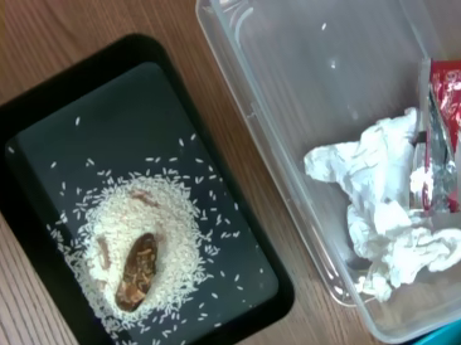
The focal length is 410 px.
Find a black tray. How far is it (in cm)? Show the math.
Position in the image: (119, 92)
Opposite edges: (36, 270), (224, 166)
Span in the image = sqrt((224 - 36)^2 + (270 - 166)^2) = 215 px
Actual span ≈ 19.2 cm
Distance from the camera = focal length * actual span / span in the image = 410 * 19.2 / 215 = 36.6 cm
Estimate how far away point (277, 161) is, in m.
0.36
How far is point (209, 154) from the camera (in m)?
0.38
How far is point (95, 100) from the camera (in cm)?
36.8
